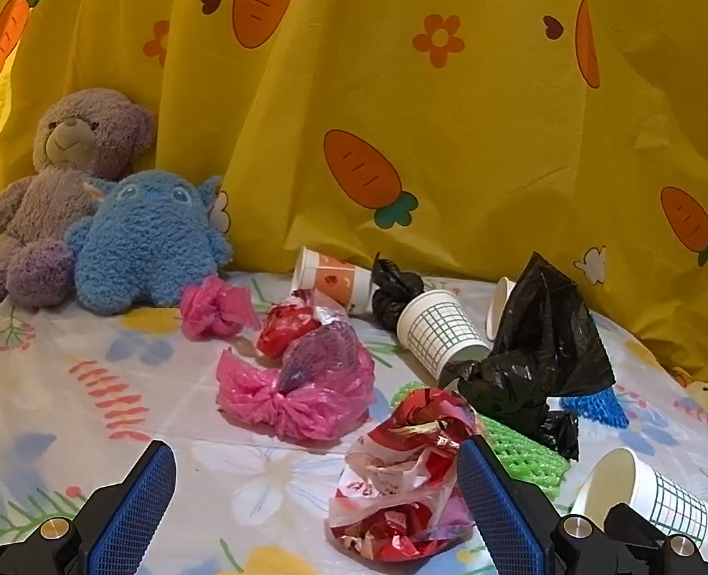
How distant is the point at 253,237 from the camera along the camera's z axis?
50.1 cm

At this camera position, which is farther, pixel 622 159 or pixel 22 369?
pixel 622 159

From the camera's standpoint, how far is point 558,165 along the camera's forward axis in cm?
46.2

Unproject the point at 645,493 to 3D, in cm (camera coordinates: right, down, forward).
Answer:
(14.8, 9.4, 14.7)

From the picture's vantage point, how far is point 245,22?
0.46 meters

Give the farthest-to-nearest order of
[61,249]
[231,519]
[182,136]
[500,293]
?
[182,136]
[500,293]
[61,249]
[231,519]

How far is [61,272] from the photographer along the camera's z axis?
14.34 inches

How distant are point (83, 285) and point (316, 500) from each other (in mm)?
335

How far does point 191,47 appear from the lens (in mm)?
448

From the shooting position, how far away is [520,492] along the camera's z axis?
83mm

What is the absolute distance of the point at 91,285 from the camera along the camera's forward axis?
0.37 m

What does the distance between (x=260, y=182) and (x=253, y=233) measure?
0.07m

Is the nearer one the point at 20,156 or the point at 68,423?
the point at 68,423

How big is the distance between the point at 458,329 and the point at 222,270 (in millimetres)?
332

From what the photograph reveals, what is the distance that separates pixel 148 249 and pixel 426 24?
1.567 ft

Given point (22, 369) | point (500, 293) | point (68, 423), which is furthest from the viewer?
point (500, 293)

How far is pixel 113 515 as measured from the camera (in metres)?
0.07

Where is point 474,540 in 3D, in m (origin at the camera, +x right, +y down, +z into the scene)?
(0.069, 0.135, 0.187)

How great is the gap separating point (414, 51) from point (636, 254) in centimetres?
45.7

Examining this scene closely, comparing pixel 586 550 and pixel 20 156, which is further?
pixel 20 156

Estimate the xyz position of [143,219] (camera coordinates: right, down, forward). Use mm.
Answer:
(-233, -82, 417)

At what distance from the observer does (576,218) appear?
48.4 centimetres

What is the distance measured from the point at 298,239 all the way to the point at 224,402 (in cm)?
28.0
